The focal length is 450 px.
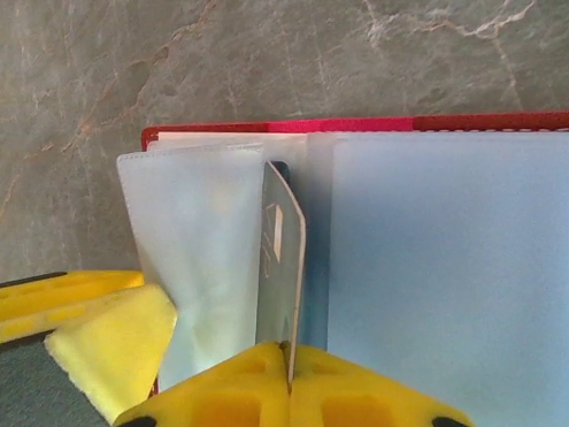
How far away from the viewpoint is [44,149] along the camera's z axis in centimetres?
23.4

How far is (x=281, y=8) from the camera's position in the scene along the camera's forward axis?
12.1 cm

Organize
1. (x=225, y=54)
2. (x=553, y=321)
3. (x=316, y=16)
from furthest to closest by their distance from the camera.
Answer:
1. (x=225, y=54)
2. (x=316, y=16)
3. (x=553, y=321)

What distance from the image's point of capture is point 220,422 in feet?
0.241

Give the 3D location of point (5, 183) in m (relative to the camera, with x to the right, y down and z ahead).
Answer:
(-0.172, -0.019, 0.278)

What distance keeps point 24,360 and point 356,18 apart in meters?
0.114

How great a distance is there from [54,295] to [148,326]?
3.9cm

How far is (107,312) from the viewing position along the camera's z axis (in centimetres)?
12.5

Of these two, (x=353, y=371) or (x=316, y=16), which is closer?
(x=353, y=371)

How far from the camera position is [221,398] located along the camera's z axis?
0.072 meters

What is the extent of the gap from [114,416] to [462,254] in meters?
0.096

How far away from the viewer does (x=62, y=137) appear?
0.218 meters

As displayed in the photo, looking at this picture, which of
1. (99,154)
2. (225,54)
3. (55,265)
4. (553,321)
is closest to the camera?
(553,321)

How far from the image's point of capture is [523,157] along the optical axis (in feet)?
0.244

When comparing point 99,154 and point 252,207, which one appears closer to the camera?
point 252,207

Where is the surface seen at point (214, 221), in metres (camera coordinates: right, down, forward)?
(-0.020, 0.002, 0.129)

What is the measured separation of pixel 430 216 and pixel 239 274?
0.198ft

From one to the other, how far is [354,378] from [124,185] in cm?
9.5

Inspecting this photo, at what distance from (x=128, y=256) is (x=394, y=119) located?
127 mm

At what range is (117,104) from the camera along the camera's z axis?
182mm

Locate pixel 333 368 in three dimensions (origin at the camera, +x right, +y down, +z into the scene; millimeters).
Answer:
(9, 28, 81)

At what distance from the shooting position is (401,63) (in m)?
0.099
